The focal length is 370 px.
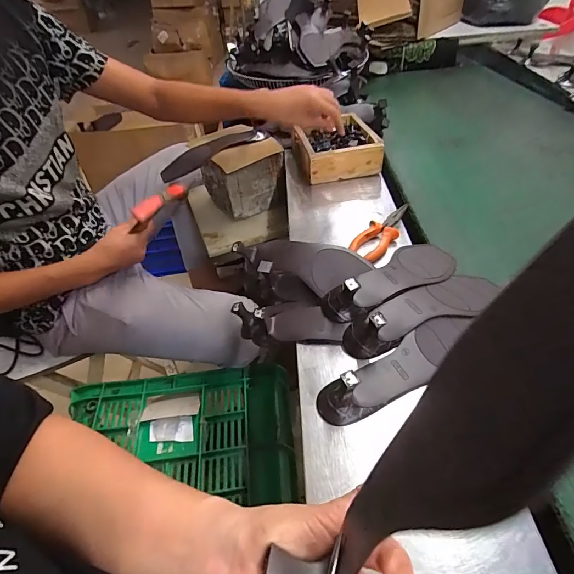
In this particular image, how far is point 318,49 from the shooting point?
105.7cm

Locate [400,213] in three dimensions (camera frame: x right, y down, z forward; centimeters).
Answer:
(19.3, -12.6, 63.5)

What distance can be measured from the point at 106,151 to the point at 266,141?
2.965ft

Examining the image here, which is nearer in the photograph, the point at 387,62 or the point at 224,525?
the point at 224,525

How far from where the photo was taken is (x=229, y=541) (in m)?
0.225

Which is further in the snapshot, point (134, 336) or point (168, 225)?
point (168, 225)

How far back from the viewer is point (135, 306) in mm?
655

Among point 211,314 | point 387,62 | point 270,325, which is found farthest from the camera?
point 387,62

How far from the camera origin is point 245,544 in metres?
0.221

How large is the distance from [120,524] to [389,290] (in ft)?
1.241

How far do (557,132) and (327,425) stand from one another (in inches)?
37.51

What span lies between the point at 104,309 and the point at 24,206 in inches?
7.93

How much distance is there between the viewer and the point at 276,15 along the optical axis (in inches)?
42.24

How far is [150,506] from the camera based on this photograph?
25.6 centimetres

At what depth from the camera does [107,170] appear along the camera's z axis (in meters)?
1.473

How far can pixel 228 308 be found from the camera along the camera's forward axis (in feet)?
2.037

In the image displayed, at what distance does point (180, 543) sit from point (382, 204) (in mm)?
604

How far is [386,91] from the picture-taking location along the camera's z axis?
122.8 centimetres

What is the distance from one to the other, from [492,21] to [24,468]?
1997 millimetres

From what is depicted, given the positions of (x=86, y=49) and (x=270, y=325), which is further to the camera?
(x=86, y=49)

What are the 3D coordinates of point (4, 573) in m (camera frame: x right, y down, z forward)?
(-0.133, 0.135, 0.176)

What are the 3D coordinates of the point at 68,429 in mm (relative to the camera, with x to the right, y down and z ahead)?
(-179, 117, 304)

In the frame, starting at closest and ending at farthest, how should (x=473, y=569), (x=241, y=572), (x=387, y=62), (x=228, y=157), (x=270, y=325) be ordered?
(x=241, y=572) → (x=473, y=569) → (x=270, y=325) → (x=228, y=157) → (x=387, y=62)
